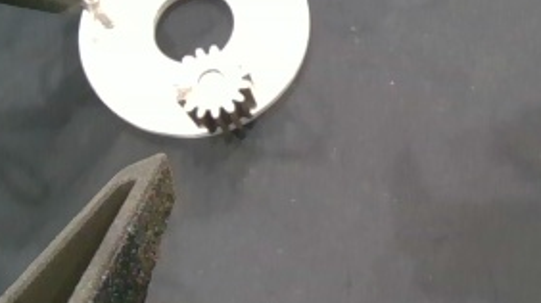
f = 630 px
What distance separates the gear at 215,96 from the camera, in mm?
about 331 mm

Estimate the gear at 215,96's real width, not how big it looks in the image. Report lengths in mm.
about 48 mm

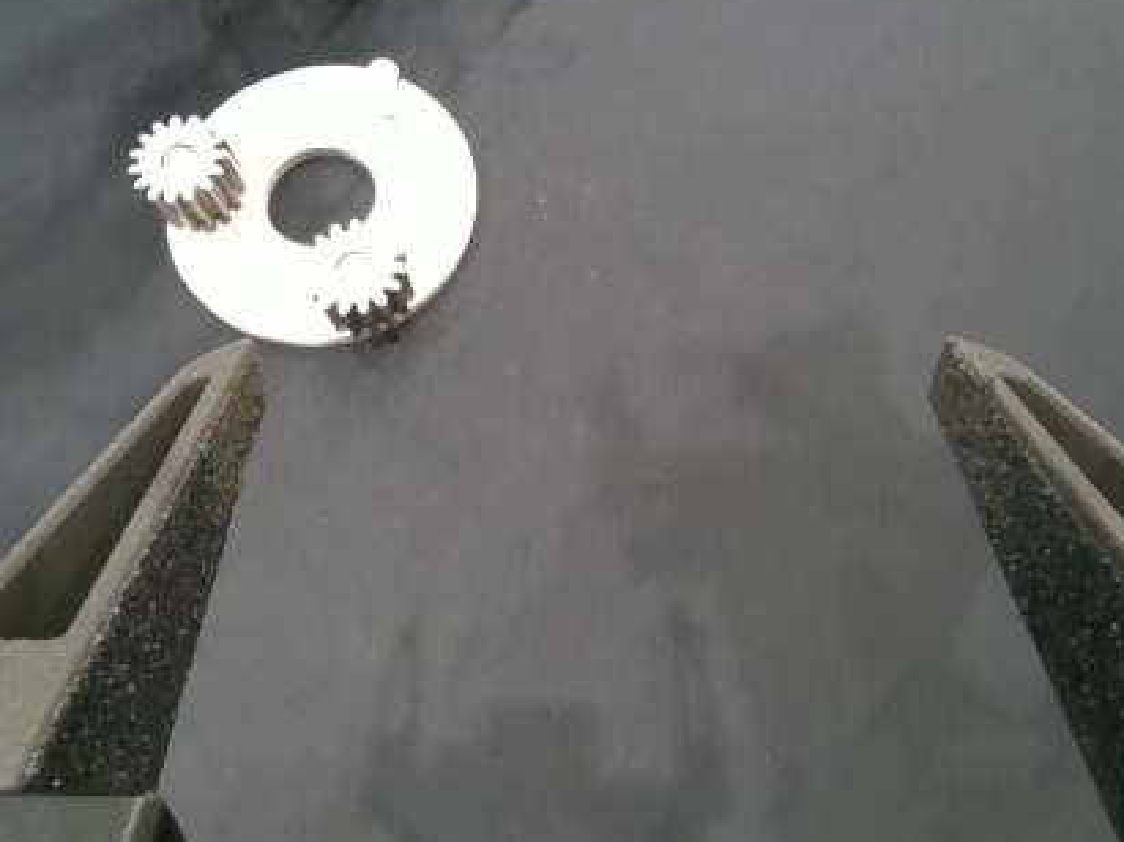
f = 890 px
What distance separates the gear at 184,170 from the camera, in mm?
about 376 mm

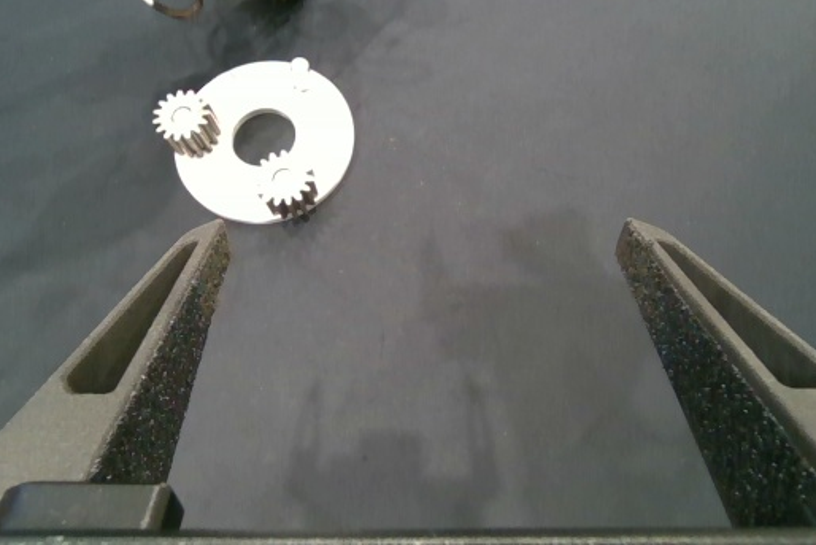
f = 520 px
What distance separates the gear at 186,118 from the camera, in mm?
about 377 mm

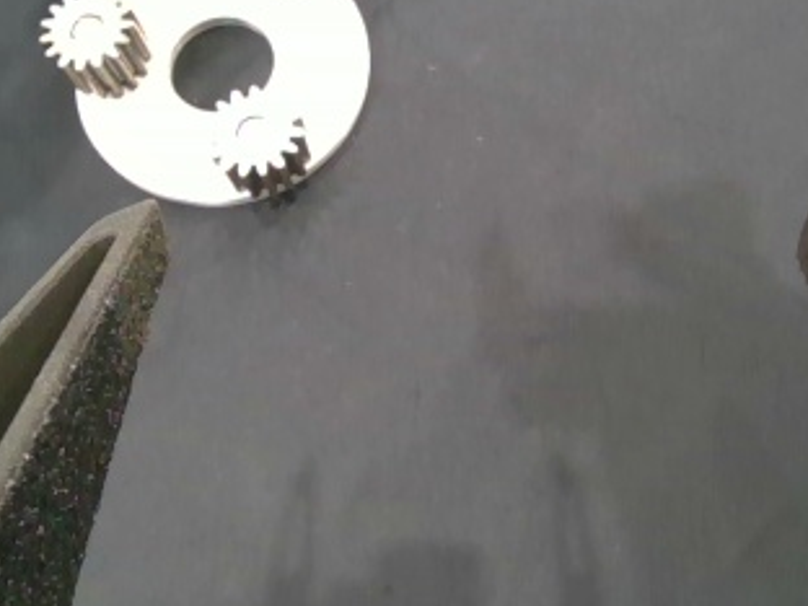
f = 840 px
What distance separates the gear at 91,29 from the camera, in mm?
about 378 mm

